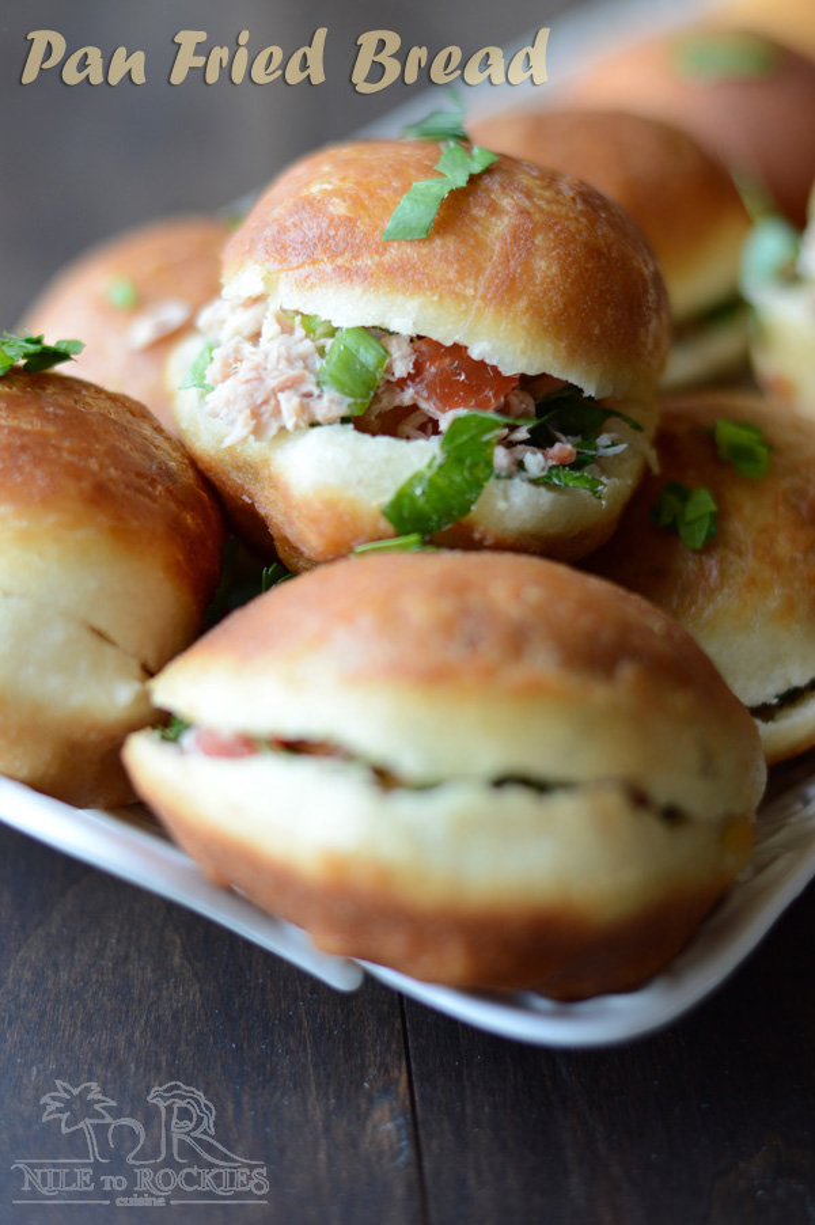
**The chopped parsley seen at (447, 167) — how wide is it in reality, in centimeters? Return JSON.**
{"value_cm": 1.3}

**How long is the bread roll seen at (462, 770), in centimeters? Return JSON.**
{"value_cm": 8.2}

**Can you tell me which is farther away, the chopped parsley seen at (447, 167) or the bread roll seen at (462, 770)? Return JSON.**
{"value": "chopped parsley"}

